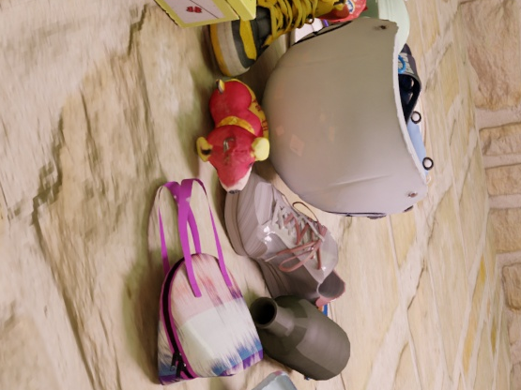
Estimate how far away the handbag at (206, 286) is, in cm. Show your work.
Edges: (198, 179), (201, 378)
Actual size parallel to the image plane ~ 17.3 cm
Size in the image = sqrt((201 - 198)**2 + (378 - 179)**2) = 199 px
Focal length ~ 860 px
Distance from the camera = focal length * actual size / size in the image = 860 * 17.3 / 199 = 74.8 cm
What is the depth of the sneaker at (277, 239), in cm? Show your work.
Edges: (231, 191), (324, 307)
Actual size parallel to the image plane ~ 16.3 cm
Size in the image = sqrt((324 - 231)**2 + (307 - 191)**2) = 149 px
Distance from the camera = focal length * actual size / size in the image = 860 * 16.3 / 149 = 94.1 cm
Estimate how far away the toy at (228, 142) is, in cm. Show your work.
Edges: (232, 78), (232, 192)
Actual size parallel to the image plane ~ 11.4 cm
Size in the image = 192 - 78 = 114 px
Distance from the camera = focal length * actual size / size in the image = 860 * 11.4 / 114 = 86.0 cm
